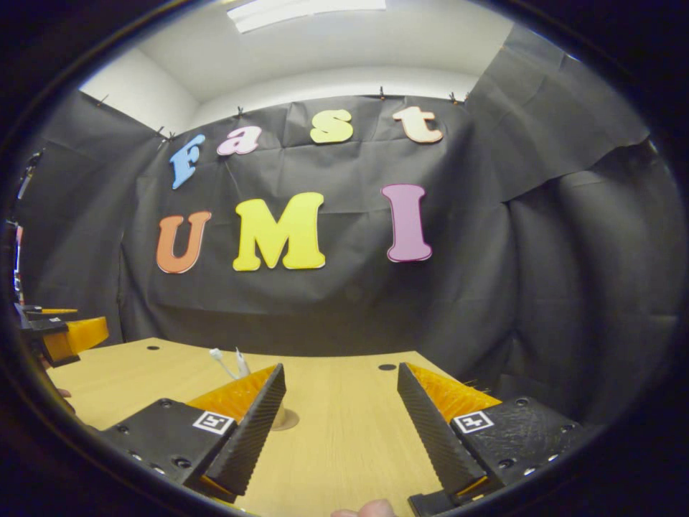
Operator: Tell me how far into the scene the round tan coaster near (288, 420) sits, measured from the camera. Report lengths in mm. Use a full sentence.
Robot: The round tan coaster near (288, 420) is at a depth of 321 millimeters.
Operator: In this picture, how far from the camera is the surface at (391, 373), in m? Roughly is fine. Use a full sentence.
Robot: The surface at (391, 373) lies at roughly 0.55 meters from the camera.
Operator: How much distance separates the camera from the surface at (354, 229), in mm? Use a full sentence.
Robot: The distance from the camera to the surface at (354, 229) is 762 millimeters.
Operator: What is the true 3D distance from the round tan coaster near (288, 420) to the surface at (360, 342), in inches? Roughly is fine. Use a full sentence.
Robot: The segment joining the round tan coaster near (288, 420) and the surface at (360, 342) has a length of 17 inches.
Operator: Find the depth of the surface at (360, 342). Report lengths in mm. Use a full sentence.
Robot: The surface at (360, 342) has a depth from the camera of 718 millimeters.
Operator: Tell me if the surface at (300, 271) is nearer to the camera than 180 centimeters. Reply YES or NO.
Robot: YES
